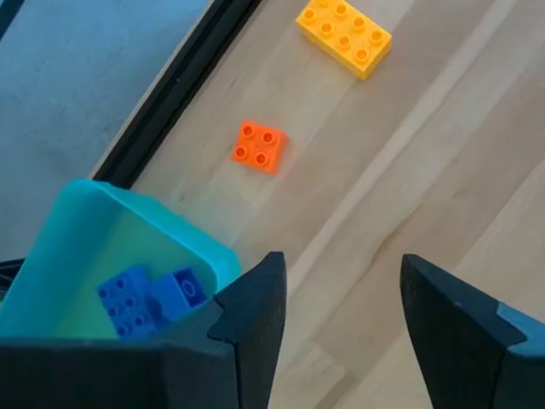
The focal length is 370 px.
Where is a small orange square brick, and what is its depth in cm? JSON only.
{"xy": [257, 144], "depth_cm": 27.2}
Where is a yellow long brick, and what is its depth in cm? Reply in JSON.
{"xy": [343, 35], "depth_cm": 26.1}
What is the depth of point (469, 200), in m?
0.266
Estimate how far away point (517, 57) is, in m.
0.263
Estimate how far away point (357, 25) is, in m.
0.261
